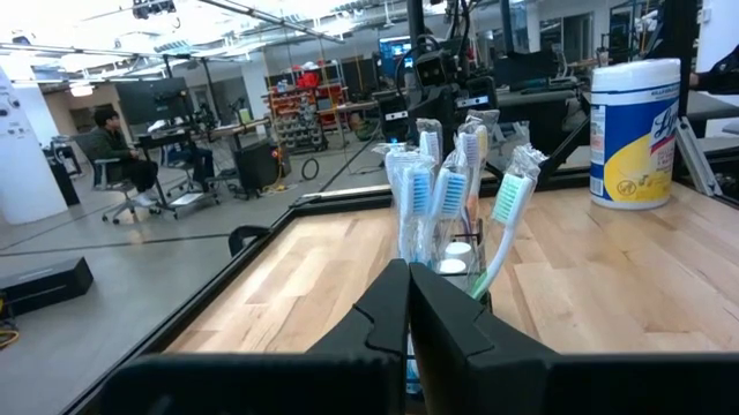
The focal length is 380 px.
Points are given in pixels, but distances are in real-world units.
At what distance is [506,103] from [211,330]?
1.003 m

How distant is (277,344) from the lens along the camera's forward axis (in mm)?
440

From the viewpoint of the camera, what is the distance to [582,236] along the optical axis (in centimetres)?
55.7

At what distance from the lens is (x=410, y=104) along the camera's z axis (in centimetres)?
56.8

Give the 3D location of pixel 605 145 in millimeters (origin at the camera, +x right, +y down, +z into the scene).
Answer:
(381, -108, 607)

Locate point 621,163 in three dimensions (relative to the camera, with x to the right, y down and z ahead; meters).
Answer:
(0.401, -0.078, 0.596)

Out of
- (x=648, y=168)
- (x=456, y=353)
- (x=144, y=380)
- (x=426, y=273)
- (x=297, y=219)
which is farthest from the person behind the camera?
(x=297, y=219)

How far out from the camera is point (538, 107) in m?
1.072

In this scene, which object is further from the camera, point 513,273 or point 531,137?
point 531,137

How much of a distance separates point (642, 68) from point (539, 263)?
0.333 m

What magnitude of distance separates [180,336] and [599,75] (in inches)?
28.77

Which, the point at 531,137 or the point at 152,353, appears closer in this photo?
the point at 152,353

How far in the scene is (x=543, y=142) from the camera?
43.19 inches

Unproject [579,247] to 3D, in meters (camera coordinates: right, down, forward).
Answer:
(0.294, 0.051, 0.530)

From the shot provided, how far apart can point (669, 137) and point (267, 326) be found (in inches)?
25.91

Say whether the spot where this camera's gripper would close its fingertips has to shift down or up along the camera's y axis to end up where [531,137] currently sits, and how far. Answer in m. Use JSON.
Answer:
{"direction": "up", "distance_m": 0.240}

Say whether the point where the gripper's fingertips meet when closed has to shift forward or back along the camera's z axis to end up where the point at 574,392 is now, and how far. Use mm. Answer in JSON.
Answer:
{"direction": "back", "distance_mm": 74}

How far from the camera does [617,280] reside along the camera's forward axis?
0.443 meters

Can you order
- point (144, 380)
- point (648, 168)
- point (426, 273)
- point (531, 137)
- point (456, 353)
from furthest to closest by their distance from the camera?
1. point (531, 137)
2. point (648, 168)
3. point (426, 273)
4. point (456, 353)
5. point (144, 380)

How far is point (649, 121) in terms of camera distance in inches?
22.14

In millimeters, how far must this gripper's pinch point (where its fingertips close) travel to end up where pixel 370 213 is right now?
696

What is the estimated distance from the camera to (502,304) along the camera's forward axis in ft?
1.438

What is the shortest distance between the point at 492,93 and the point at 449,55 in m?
0.095

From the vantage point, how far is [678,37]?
0.613 meters

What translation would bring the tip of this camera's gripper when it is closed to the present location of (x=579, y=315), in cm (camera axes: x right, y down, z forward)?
(21.2, 9.3, 29.0)

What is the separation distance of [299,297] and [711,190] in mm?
696
